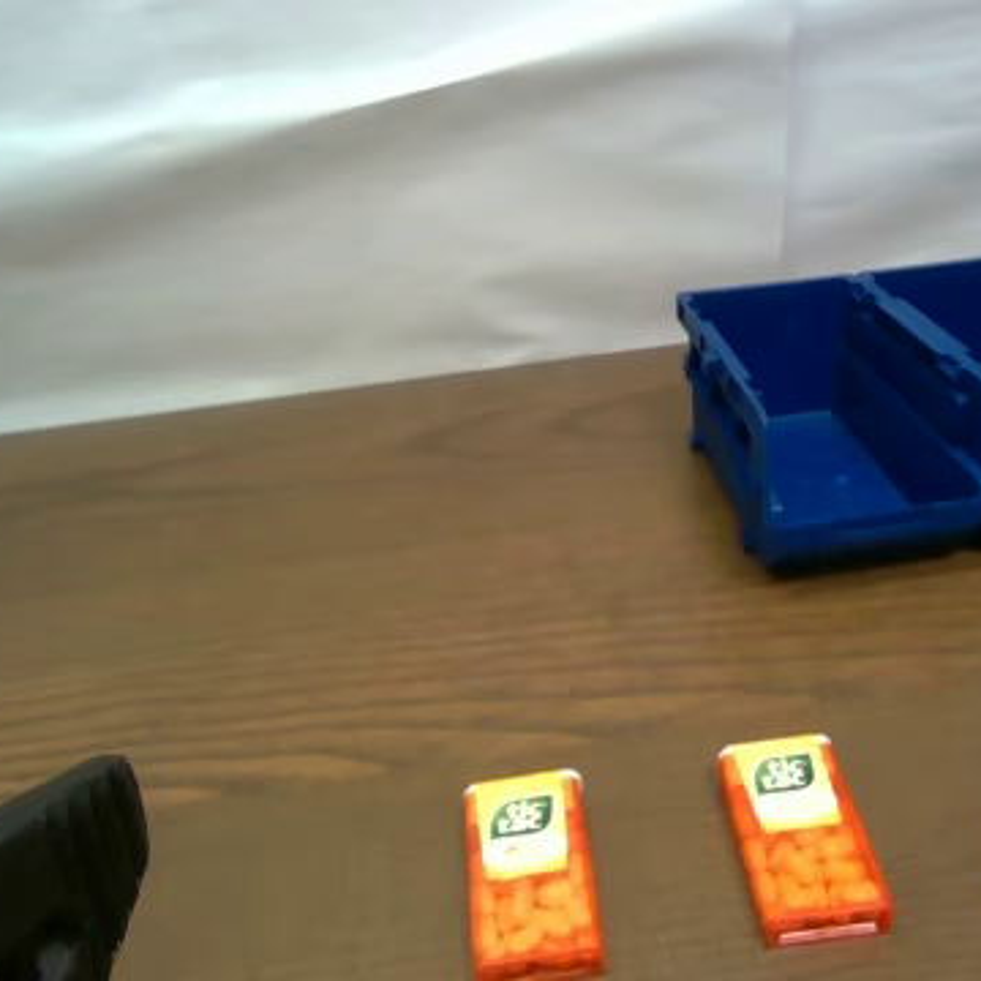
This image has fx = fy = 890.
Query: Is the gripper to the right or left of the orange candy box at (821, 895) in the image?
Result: left
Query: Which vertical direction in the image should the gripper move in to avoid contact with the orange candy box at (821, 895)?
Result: up
